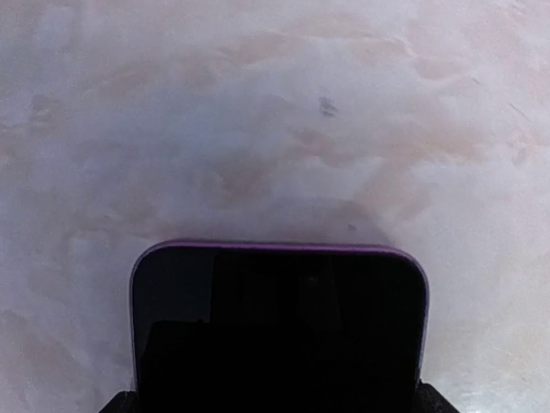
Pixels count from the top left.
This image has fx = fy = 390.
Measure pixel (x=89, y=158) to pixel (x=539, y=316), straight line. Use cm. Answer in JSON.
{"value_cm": 14.0}
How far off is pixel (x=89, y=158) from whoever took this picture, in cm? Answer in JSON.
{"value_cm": 9.4}
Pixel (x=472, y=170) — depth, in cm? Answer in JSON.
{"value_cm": 9.6}
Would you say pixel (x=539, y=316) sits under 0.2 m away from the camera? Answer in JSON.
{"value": true}
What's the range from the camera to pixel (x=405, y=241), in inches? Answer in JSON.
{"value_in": 3.8}
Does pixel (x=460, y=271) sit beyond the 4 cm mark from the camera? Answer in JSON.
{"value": true}
